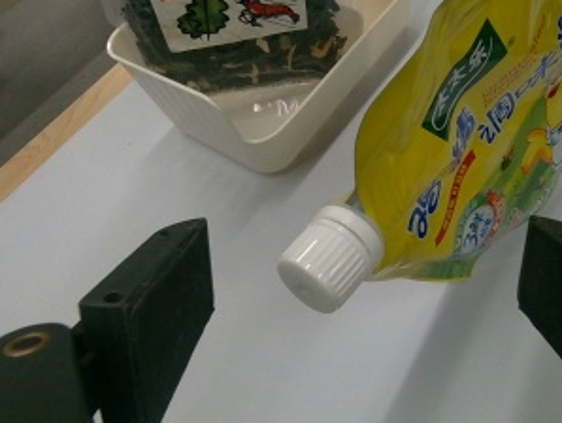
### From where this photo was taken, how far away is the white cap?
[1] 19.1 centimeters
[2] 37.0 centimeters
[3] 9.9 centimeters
[3]

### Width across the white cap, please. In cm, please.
1.9 centimeters

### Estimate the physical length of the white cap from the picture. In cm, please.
2.6 centimeters

